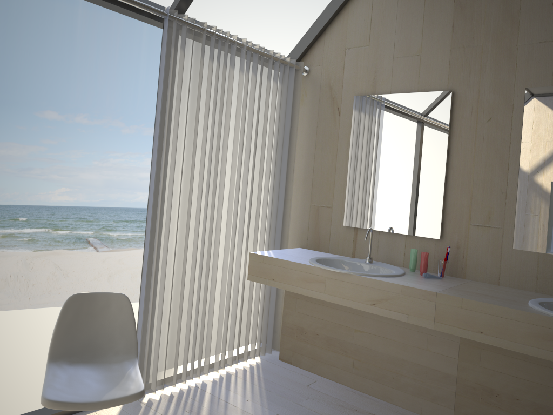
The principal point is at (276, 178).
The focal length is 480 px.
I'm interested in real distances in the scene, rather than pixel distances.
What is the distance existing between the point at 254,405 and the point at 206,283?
72cm

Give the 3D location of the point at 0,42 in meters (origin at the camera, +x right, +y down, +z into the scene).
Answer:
(-6.35, -3.13, 10.99)

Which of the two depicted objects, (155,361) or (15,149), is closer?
(155,361)

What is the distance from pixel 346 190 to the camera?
3190 millimetres

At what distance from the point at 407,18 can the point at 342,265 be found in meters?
1.60

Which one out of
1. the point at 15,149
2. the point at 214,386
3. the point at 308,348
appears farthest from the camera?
the point at 15,149

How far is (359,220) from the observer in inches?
123

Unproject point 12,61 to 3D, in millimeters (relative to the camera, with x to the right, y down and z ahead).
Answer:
(-6163, -2724, 11144)

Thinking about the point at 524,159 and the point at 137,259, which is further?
the point at 137,259

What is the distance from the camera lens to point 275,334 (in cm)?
340

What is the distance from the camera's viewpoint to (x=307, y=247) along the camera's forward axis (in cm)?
340

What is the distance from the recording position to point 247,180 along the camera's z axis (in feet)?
10.0

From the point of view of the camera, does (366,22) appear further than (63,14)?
No

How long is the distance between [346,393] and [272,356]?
2.21 feet

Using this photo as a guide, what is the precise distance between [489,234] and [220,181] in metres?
1.56

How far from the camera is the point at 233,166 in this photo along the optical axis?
2.96 m

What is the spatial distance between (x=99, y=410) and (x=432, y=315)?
1730 mm

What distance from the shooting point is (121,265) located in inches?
501

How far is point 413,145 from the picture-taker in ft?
9.55

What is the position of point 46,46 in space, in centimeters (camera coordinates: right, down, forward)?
(-556, -320, 1156)

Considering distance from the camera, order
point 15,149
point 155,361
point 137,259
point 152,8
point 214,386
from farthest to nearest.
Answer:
point 137,259
point 15,149
point 214,386
point 155,361
point 152,8

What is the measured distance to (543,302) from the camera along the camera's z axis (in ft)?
7.18

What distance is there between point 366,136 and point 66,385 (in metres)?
2.18
